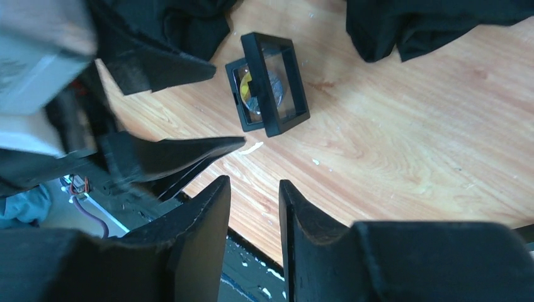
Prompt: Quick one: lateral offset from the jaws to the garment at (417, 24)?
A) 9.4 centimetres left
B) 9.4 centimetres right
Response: B

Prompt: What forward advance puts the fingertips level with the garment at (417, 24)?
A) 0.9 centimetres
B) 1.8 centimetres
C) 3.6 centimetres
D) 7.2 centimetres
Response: D

